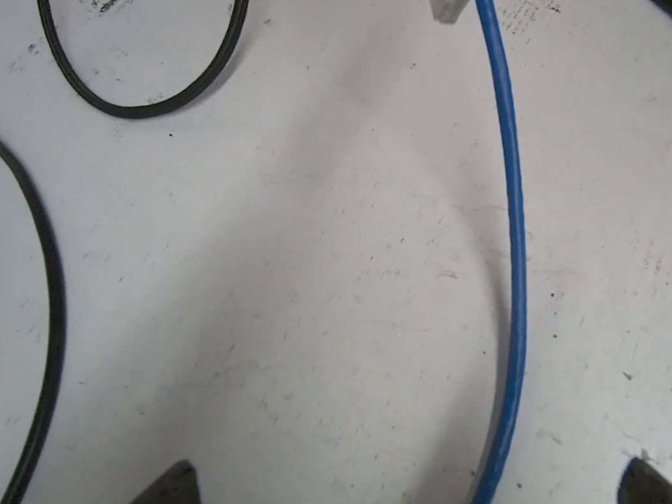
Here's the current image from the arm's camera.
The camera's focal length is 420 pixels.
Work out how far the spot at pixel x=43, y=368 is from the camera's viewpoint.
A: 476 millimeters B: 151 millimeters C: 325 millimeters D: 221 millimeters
D
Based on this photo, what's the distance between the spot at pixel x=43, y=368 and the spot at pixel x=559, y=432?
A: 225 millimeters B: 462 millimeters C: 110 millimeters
A
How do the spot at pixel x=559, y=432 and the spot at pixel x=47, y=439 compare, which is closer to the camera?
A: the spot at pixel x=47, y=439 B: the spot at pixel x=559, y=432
B
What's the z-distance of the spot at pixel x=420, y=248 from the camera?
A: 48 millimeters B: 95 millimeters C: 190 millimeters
C
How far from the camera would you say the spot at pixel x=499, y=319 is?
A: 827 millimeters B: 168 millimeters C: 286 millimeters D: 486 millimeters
B
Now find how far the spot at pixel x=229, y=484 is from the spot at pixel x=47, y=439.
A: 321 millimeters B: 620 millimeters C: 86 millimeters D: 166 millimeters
C
